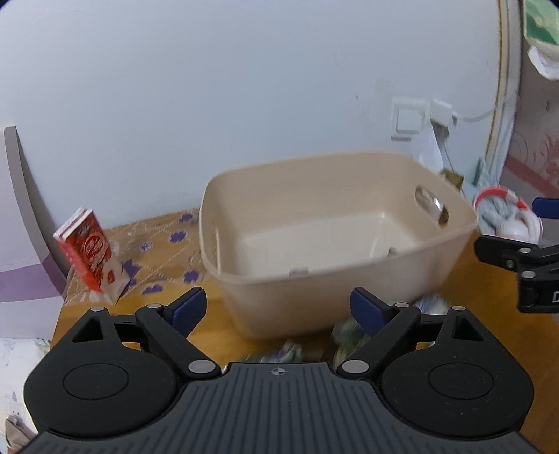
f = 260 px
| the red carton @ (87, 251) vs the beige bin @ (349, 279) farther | The red carton |
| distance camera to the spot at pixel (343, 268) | 19.0 centimeters |
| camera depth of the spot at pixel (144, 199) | 47.6 centimeters |
